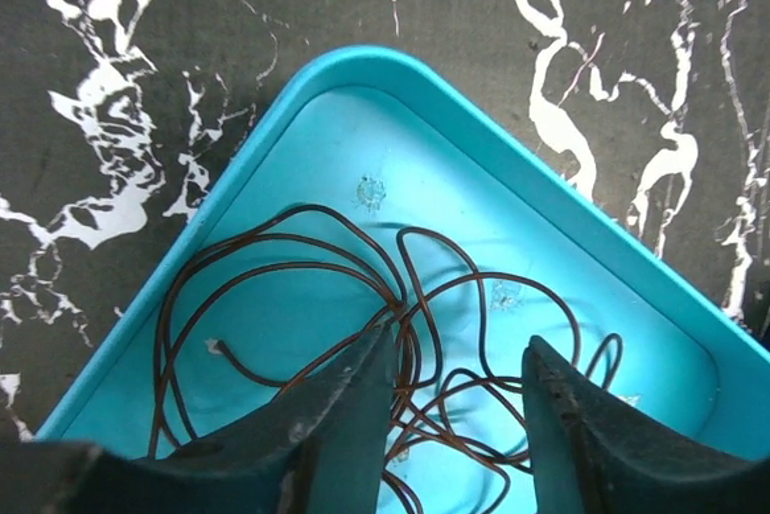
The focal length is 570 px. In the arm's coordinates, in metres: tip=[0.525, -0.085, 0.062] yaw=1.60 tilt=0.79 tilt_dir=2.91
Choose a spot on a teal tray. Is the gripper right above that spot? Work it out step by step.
Teal tray: pixel (373, 144)
Spot straight below the gripper: (428, 317)
Error right in the picture ≈ -0.016 m
Error up in the picture ≈ 0.054 m
Picture right, in the arm's axes = (cos(yaw), sin(yaw)) = (cos(1.60), sin(1.60)) = (-0.029, 1.000)
Picture up, in the arm's axes = (-sin(yaw), cos(yaw)) = (-1.000, -0.029)
Move = error right * picture right + error up * picture up = -0.016 * (-0.029, 1.000) + 0.054 * (-1.000, -0.029) = (-0.054, -0.018) m
Goal = tip + move = (0.525, -0.085) + (-0.054, -0.018) = (0.471, -0.103) m
Distance to move = sqrt((-0.054)^2 + (-0.018)^2) = 0.057 m
Lined up (within 0.02 m)? 0.057 >= 0.02, so no
